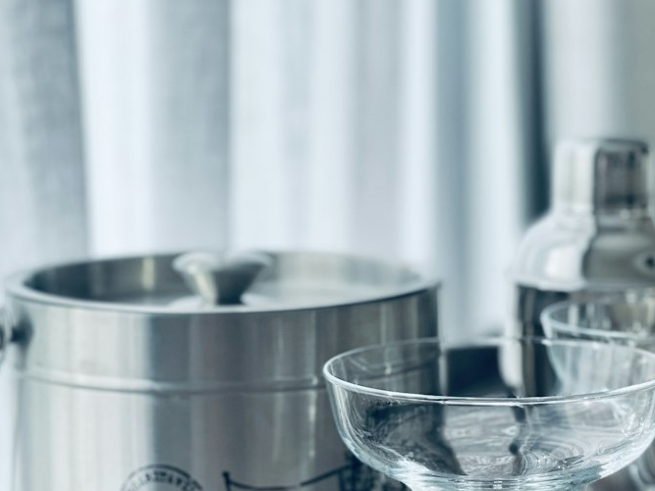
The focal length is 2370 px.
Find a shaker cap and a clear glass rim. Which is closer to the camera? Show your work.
Shaker cap: at (602, 174), depth ≈ 100.3 cm
Clear glass rim: at (495, 398), depth ≈ 81.0 cm
Depths: 81.0 < 100.3
Closer: clear glass rim
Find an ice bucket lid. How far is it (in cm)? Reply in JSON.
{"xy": [202, 327], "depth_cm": 88.2}
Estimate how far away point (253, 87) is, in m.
1.35
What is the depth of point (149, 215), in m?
1.22
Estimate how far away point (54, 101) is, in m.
1.10
